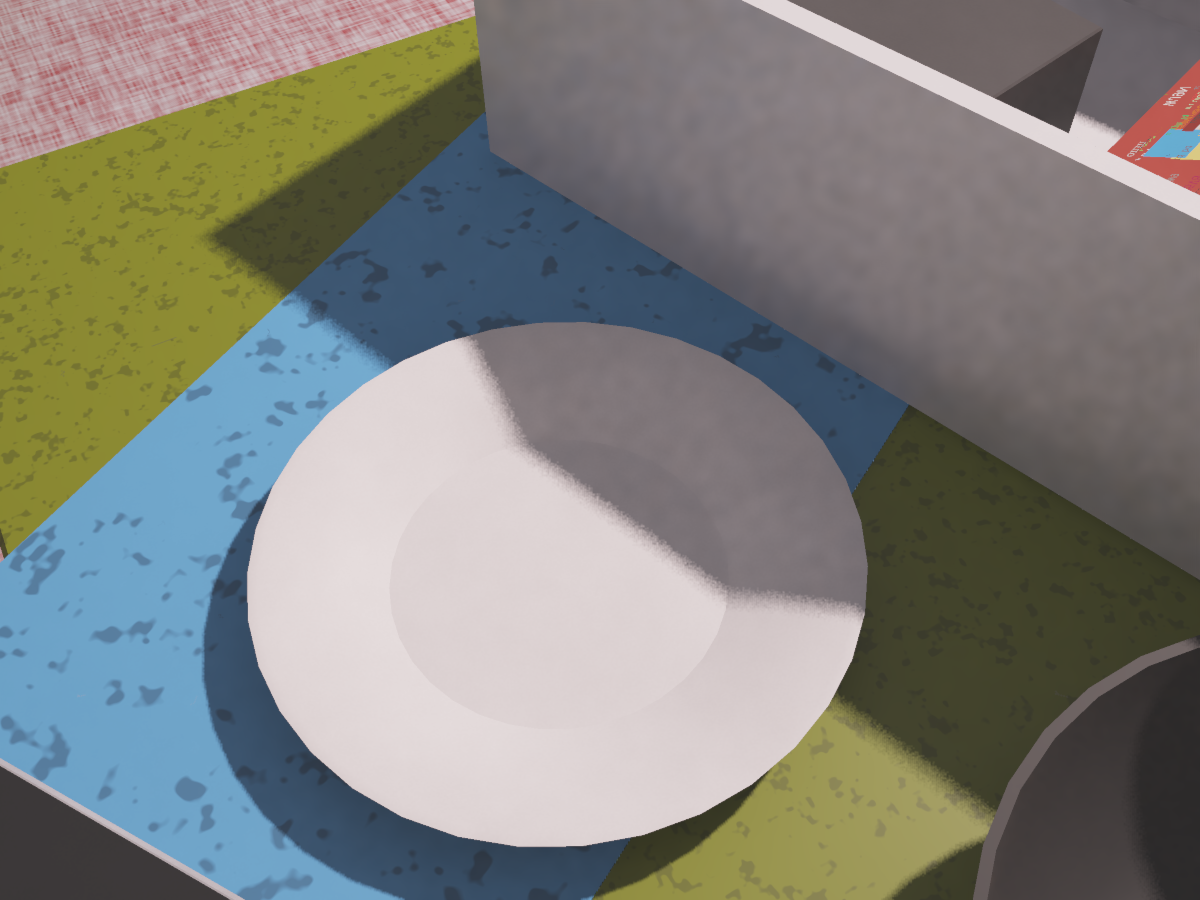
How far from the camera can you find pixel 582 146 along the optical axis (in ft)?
1.586

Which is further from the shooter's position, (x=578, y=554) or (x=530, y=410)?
(x=530, y=410)

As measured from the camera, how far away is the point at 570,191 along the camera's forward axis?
1.664 feet

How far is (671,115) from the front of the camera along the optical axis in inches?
17.24

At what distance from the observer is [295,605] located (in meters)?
0.384

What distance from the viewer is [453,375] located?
0.437 metres

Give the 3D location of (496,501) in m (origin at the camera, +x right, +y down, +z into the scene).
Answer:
(-0.033, 0.016, 0.419)

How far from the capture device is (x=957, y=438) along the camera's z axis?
1.433 feet

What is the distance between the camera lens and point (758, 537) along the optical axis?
0.403 meters

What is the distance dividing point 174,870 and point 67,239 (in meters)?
0.266

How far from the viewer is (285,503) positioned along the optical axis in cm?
40.3

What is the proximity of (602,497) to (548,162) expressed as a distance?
0.154 metres

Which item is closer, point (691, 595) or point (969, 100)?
point (969, 100)

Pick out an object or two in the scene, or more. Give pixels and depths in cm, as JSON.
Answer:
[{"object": "plate", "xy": [557, 584], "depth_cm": 39.9}]

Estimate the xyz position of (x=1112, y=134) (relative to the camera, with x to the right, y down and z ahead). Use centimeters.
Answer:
(20.4, -12.6, 52.3)

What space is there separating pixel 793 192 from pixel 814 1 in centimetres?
10.8

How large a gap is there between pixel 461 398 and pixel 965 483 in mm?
167
